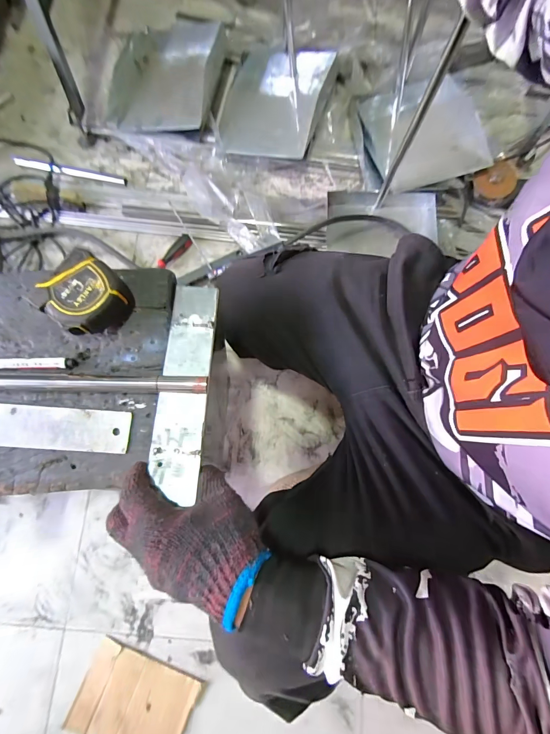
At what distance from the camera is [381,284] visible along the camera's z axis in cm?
44.3

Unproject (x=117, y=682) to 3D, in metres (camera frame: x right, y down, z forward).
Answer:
(-0.298, 0.594, 0.620)

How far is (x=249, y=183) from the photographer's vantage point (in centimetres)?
87.5

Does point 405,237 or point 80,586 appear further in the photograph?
point 80,586

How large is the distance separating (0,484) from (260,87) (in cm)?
112.7

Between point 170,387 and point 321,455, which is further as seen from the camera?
point 321,455

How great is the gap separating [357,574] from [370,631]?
1.54 inches

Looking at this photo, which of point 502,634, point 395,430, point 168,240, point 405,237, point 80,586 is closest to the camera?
point 502,634

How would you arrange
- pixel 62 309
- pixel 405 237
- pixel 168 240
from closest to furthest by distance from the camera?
pixel 62 309, pixel 405 237, pixel 168 240

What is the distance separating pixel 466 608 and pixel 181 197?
964 mm

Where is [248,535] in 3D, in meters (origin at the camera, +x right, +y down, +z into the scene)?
(-0.022, 0.136, 0.265)

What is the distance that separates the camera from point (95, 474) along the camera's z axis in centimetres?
34.3

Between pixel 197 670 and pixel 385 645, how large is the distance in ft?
2.027

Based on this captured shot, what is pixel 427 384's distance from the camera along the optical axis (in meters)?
0.351

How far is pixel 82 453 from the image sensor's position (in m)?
0.345

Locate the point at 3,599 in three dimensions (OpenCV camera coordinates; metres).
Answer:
(-0.545, 0.467, 0.660)

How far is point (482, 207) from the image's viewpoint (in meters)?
0.842

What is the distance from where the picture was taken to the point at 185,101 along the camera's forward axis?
0.943 m

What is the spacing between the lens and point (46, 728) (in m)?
0.601

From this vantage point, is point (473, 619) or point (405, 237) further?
point (405, 237)

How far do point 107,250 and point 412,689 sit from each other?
0.916m

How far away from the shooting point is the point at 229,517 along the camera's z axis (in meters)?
0.270

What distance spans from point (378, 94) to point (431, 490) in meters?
0.998
